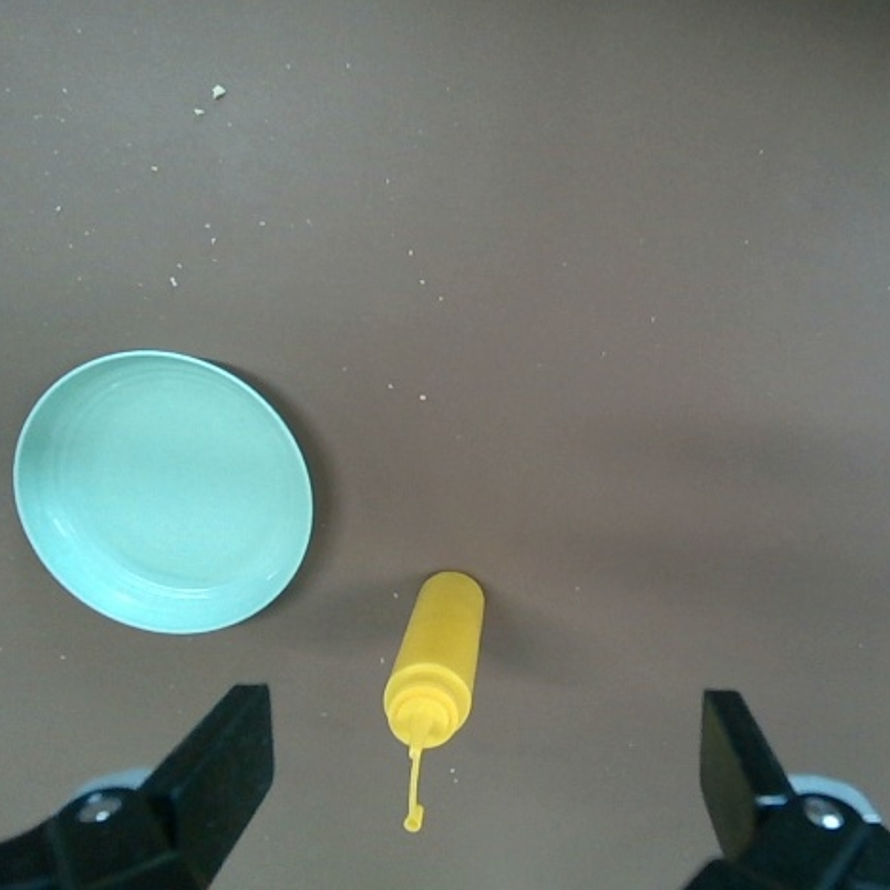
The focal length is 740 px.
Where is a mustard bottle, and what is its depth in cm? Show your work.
Pixel: (438, 654)
Opposite edges: (387, 684), (468, 713)
Apparent span = sqrt((468 - 387)^2 + (713 - 684)^2) = 86 px
Actual span: about 4.9 cm
Distance = focal length * actual span / apparent span = 740 * 4.9 / 86 = 42.2 cm
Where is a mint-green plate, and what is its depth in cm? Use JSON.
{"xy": [165, 493], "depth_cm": 50.8}
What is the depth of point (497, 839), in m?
0.58
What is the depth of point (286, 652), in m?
0.54
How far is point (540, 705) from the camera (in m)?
0.56
